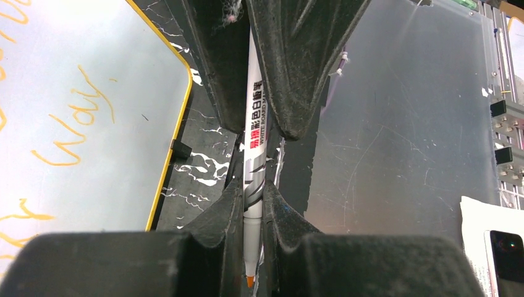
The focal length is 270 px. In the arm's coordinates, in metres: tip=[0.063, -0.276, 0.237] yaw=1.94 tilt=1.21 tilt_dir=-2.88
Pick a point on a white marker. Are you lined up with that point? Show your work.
White marker: at (255, 137)
Spot straight below the gripper: (252, 182)
Gap right in the picture ≈ -0.009 m
Gap up in the picture ≈ 0.014 m
Picture right, in the arm's axes = (cos(yaw), sin(yaw)) = (cos(1.94), sin(1.94)) = (-0.361, 0.933)
Picture up, in the arm's axes = (-sin(yaw), cos(yaw)) = (-0.933, -0.361)
Move = gap right × picture right + gap up × picture up = -0.009 × (-0.361, 0.933) + 0.014 × (-0.933, -0.361) = (-0.010, -0.013) m
New position = tip + move = (0.063, -0.276) + (-0.010, -0.013) = (0.053, -0.289) m
Distance to move = √((-0.010)² + (-0.013)²) = 0.016 m
Lined up (within 0.02 m)? 0.016 < 0.02, so yes
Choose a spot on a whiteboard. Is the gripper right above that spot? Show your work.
Whiteboard: at (95, 75)
Spot straight below the gripper: (252, 182)
Gap right in the picture ≈ -0.125 m
Gap up in the picture ≈ 0.113 m
Picture right, in the arm's axes = (cos(yaw), sin(yaw)) = (cos(1.94), sin(1.94)) = (-0.361, 0.933)
Picture up, in the arm's axes = (-sin(yaw), cos(yaw)) = (-0.933, -0.361)
Move = gap right × picture right + gap up × picture up = -0.125 × (-0.361, 0.933) + 0.113 × (-0.933, -0.361) = (-0.060, -0.157) m
New position = tip + move = (0.063, -0.276) + (-0.060, -0.157) = (0.003, -0.433) m
Distance to move = √((-0.060)² + (-0.157)²) = 0.168 m
Lined up (within 0.02 m)? 0.168 ≥ 0.02, so no
